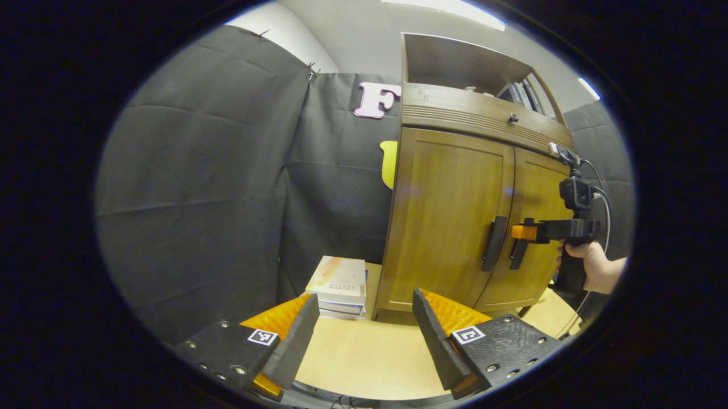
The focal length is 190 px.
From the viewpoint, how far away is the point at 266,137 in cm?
73.7

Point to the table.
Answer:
(364, 363)

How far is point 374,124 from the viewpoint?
95.9cm

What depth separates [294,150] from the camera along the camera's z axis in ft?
3.039

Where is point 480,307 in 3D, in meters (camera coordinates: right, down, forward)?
(0.363, 0.353, 0.393)

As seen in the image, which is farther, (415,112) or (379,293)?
(379,293)

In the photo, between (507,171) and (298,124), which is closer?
(507,171)

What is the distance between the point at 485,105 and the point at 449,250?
17.49 inches

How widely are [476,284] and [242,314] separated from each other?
1.028 metres

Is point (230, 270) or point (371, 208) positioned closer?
point (230, 270)

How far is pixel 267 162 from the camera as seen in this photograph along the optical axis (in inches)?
30.34

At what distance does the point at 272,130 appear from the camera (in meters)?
0.761

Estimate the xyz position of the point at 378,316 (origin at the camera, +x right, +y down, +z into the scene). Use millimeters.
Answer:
(50, 411, 499)

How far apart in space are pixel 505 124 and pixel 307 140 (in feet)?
3.071

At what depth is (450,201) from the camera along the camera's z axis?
15.22 inches

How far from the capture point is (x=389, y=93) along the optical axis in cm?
92.7

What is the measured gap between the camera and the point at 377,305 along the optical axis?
18.65 inches

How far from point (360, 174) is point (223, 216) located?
0.726m
